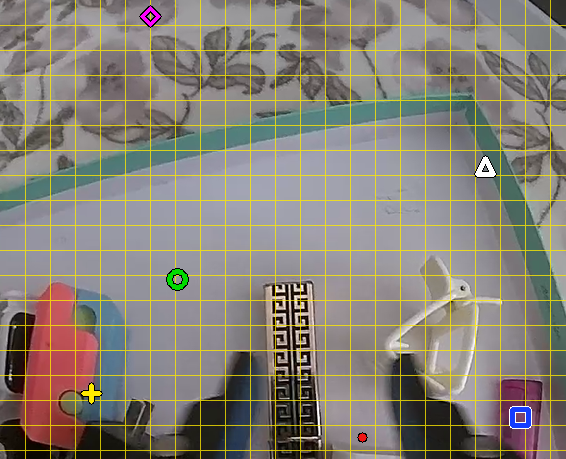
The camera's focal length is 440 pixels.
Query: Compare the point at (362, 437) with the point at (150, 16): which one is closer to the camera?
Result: The point at (362, 437).
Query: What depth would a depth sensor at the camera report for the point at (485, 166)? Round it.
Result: 20 cm.
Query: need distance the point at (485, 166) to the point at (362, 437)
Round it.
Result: 14 cm.
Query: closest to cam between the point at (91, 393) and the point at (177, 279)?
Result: The point at (91, 393).
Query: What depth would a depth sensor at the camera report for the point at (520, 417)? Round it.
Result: 16 cm.
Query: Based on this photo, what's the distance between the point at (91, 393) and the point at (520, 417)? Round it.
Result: 19 cm.
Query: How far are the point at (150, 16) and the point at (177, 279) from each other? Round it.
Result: 20 cm.
